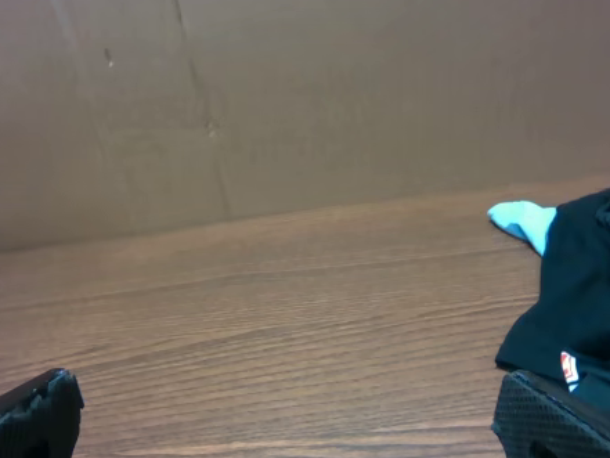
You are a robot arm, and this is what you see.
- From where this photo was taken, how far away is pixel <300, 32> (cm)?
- 53.4cm
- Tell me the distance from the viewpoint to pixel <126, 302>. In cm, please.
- 48.5cm
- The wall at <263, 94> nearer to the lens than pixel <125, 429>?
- no
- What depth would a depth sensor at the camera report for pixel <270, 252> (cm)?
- 54.2cm
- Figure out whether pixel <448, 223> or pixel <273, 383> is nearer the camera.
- pixel <273, 383>
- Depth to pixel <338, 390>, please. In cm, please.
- 33.3cm
